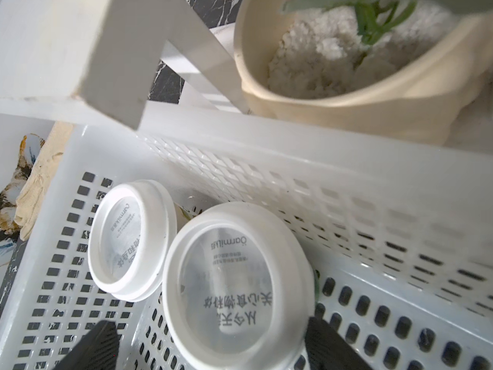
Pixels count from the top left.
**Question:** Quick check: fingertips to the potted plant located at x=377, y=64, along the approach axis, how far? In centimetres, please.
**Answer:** 6.3

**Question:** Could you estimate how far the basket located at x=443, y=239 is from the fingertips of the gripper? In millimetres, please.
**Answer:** 78

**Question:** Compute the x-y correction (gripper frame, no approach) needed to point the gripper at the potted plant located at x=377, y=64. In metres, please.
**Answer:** right: 0.073 / up: 0.082

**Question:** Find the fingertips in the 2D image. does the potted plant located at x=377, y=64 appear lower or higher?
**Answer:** higher

